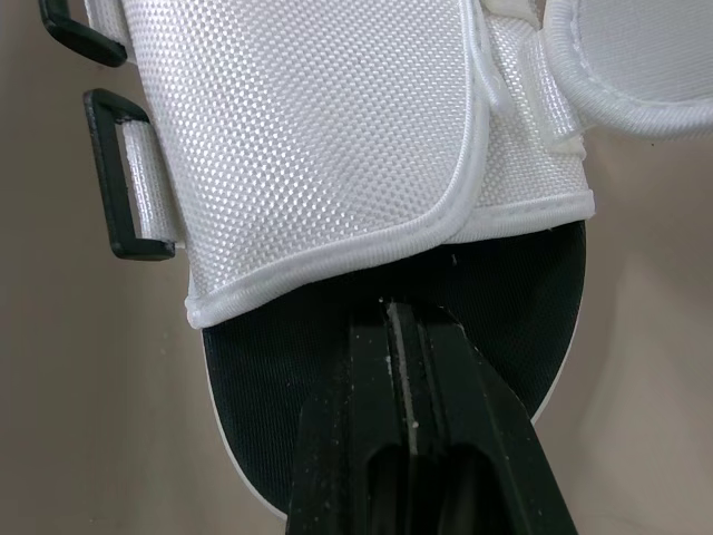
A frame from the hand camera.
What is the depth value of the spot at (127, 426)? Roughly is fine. approximately 10 centimetres
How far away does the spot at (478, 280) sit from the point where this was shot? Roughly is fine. approximately 10 centimetres
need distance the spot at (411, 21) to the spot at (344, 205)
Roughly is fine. approximately 4 centimetres
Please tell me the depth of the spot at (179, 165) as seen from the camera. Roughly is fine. approximately 8 centimetres
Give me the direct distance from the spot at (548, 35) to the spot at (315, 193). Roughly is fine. approximately 6 centimetres
